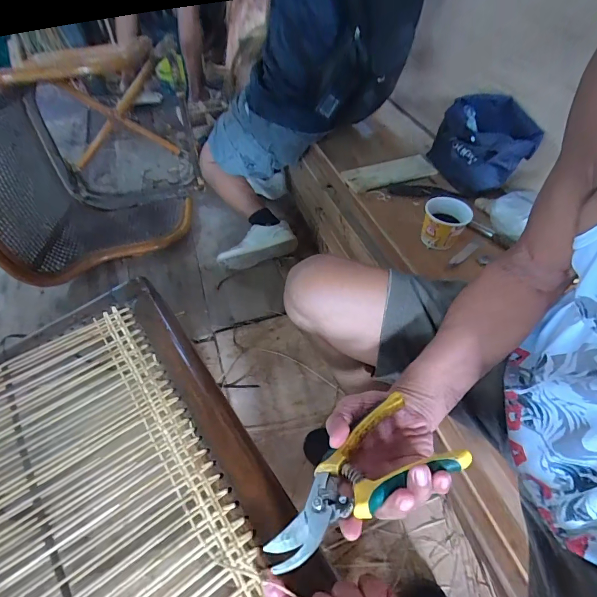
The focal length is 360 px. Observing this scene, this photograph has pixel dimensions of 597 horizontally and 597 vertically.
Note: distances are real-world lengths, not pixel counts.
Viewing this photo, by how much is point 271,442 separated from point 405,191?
68.8cm

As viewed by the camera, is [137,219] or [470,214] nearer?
[470,214]

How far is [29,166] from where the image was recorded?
1037mm

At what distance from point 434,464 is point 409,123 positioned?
1.13m

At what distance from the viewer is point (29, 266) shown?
0.98m

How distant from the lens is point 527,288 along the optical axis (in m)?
0.39

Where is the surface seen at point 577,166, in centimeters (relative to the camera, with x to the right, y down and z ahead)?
(20.2, -9.6, 25.8)

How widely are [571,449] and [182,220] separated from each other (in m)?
1.24

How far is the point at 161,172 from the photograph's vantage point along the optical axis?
4.903ft

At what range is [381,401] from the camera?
38.6cm

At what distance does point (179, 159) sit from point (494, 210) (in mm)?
1241

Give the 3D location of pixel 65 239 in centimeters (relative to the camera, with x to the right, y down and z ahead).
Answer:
(-74.5, -18.8, 113.6)

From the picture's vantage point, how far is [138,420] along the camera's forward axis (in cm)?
41.4

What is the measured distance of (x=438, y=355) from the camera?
1.355 ft

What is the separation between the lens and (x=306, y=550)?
28.6cm

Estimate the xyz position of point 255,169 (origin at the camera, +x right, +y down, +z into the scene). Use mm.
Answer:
(-139, -417, 1152)

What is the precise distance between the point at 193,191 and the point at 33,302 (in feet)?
2.11

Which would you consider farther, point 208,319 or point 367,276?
point 208,319

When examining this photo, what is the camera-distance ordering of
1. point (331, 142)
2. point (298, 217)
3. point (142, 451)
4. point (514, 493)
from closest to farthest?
point (142, 451), point (514, 493), point (331, 142), point (298, 217)

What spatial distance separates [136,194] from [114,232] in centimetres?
24.3

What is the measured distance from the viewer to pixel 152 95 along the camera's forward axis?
1.86 m

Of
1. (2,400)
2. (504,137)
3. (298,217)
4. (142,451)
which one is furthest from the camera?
(298,217)
